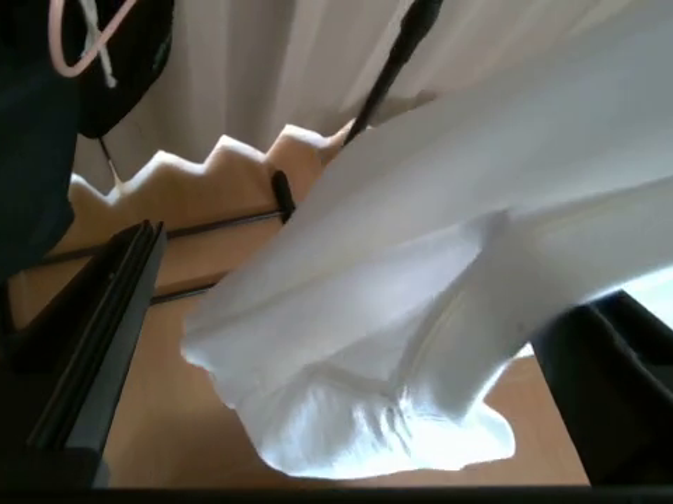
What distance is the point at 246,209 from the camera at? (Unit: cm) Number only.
127

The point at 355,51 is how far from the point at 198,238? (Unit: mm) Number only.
610

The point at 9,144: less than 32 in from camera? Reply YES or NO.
YES

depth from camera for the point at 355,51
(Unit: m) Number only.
1.05

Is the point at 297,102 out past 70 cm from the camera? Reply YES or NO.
YES

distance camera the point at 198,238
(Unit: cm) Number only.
120

